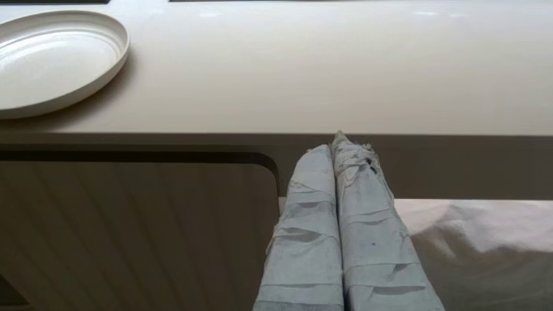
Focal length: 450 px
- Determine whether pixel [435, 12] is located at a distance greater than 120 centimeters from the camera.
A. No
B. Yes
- A.
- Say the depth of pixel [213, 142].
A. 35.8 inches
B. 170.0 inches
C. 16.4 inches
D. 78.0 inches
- C.
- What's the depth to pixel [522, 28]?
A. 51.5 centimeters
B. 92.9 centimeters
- A.
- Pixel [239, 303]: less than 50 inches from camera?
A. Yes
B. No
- A.
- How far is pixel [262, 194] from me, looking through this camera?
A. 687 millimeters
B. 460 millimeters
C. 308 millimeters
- B.
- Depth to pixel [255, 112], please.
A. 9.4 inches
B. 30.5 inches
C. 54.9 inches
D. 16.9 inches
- D.
